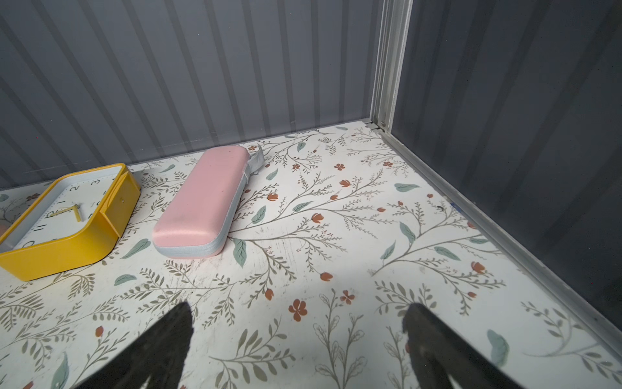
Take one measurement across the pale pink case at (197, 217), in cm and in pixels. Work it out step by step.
True size ≈ 16.9 cm
Edges: (178, 258), (232, 146)
Size in the image = √((232 − 178)² + (258 − 146)²) = 124 px
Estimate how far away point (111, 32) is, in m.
0.323
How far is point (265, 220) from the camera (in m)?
0.283
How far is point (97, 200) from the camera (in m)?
0.289
